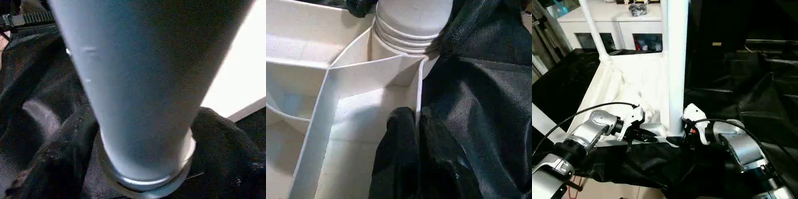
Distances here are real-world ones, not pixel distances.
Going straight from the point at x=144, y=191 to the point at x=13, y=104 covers 5.5 inches.
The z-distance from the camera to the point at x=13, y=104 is 5.9 inches.
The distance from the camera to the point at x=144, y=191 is 3.3 inches.
